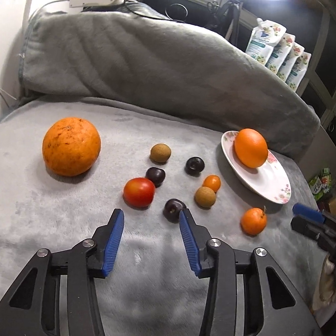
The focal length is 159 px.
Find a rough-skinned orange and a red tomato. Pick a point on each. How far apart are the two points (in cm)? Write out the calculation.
Rough-skinned orange: pixel (71, 146), depth: about 14.5 cm
Red tomato: pixel (139, 192), depth: about 15.9 cm
Offset in the image plane: about 8.3 cm
Depth offset = 15.9 - 14.5 = 1.4 cm
Total distance = sqrt(offset in the image plane^2 + depth offset^2) = sqrt(8.3^2 + 1.4^2) = 8.4 cm
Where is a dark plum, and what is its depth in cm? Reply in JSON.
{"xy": [173, 209], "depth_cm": 16.3}
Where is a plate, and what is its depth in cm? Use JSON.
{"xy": [266, 181], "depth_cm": 26.0}
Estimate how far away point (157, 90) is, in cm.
27.3
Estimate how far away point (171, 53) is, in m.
0.214
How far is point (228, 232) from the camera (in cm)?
17.4
